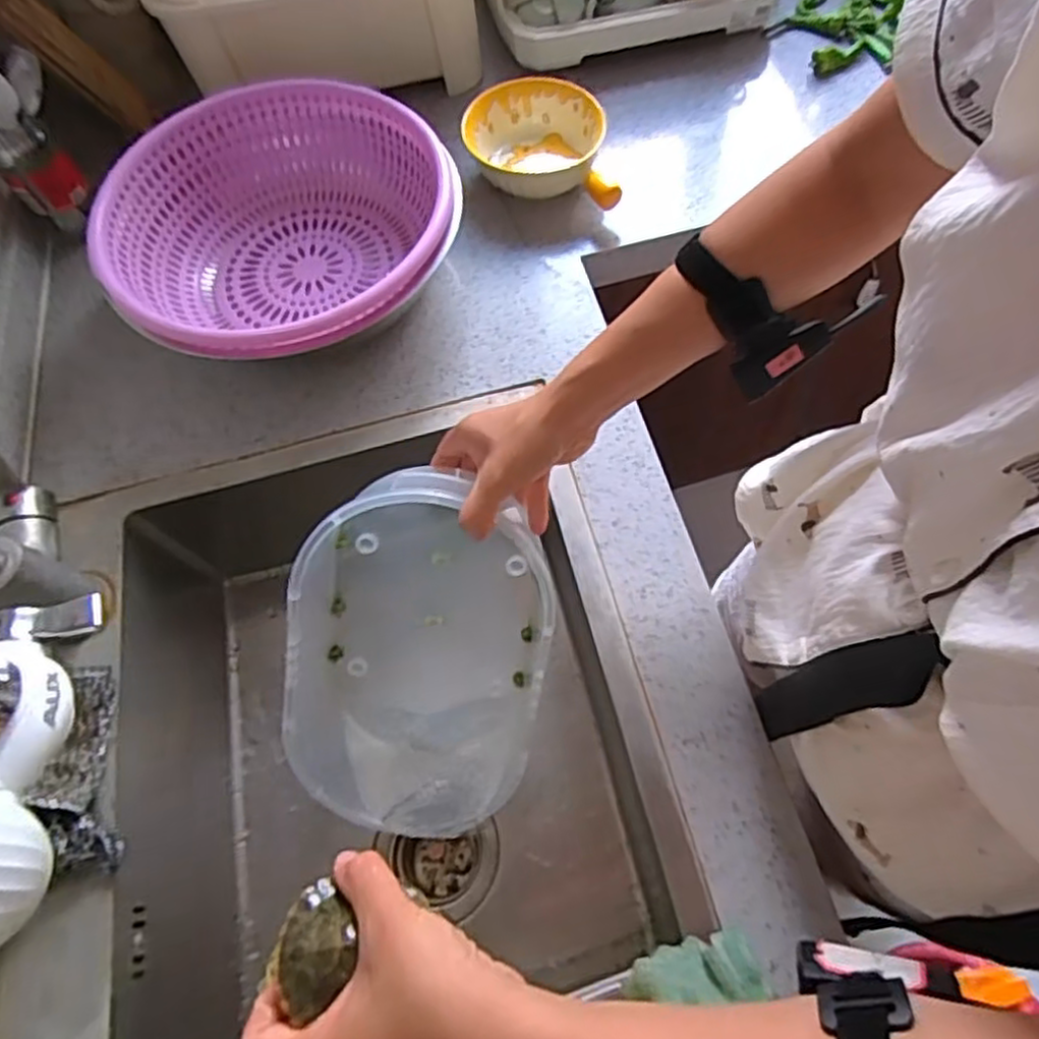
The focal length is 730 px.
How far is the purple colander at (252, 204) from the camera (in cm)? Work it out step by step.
Opposite edges: (87, 220), (460, 220)
Real size ≈ 35.7 cm
Size in pixels = 460 − 87 = 373 px
Depth = focal length × real size / size in pixels = 730 × 35.7 / 373 = 69.9 cm
